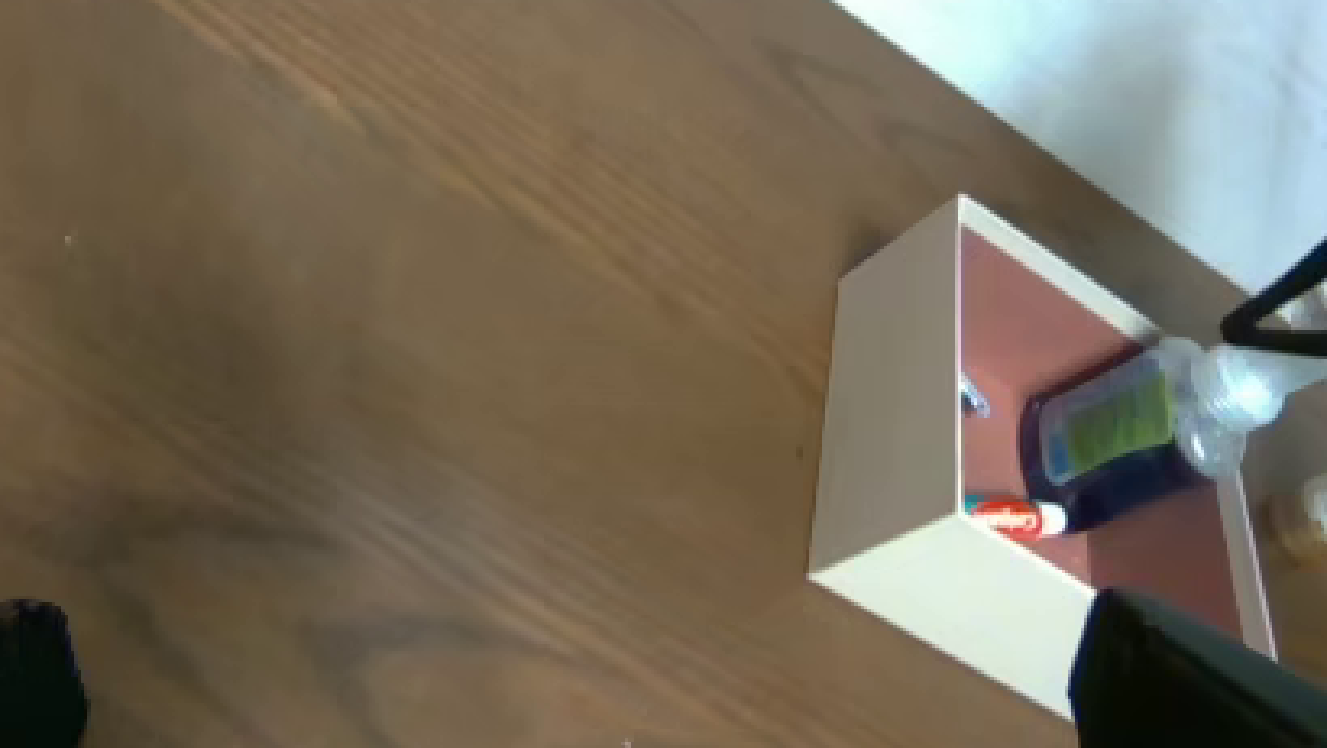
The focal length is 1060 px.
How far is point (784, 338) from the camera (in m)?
0.550
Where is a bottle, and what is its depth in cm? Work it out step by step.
Location: (1137, 432)
Edge pixels: (1153, 347), (1204, 480)
Size in the image = sqrt((1204 - 1153)^2 + (480 - 347)^2) = 142 px
Actual size ≈ 6.9 cm
Depth = focal length * actual size / size in the image = 1060 * 6.9 / 142 = 51.5 cm
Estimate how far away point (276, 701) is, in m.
0.343
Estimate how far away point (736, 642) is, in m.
0.442
